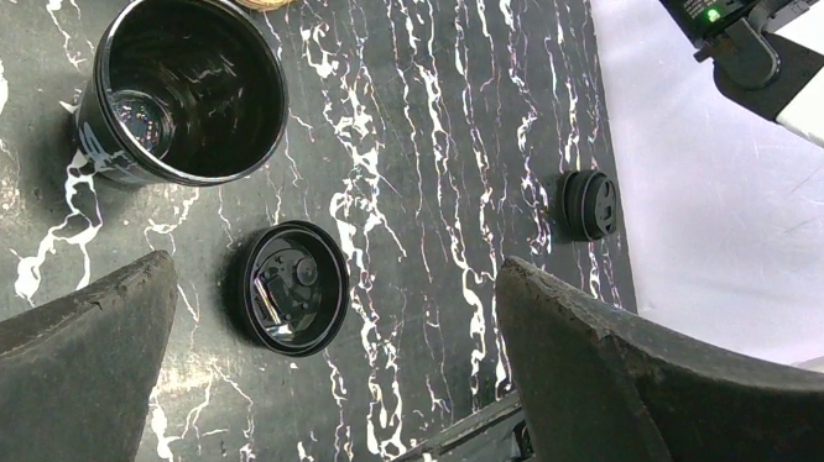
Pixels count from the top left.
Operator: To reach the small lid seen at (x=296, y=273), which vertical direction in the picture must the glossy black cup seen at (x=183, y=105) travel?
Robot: Down
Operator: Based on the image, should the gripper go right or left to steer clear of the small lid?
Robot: Right
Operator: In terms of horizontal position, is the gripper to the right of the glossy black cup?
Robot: Yes
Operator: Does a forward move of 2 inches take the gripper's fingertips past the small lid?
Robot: No
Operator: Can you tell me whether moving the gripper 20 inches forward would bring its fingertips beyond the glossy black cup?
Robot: Yes
